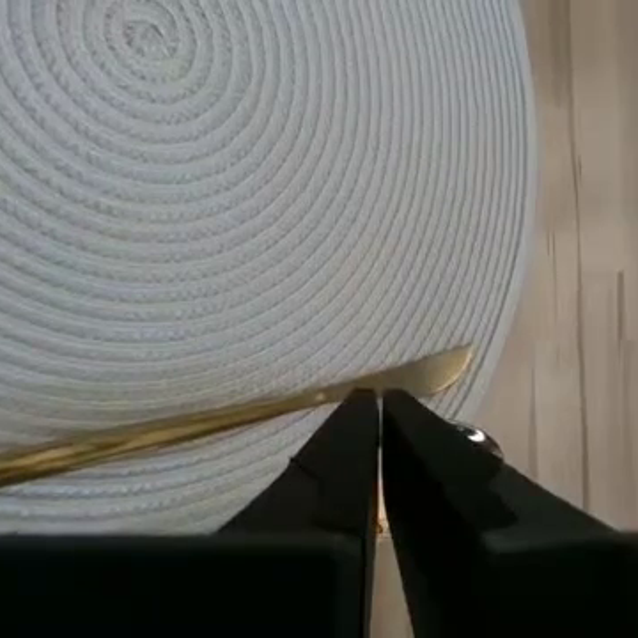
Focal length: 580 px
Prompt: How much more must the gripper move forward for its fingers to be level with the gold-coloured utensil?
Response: approximately 11.0 cm

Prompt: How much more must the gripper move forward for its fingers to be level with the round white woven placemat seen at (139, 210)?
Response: approximately 6.8 cm

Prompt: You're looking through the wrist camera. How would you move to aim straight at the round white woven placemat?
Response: left by 6.5 cm and up by 2.8 cm

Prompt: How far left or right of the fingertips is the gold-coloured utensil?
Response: right by 2.6 cm

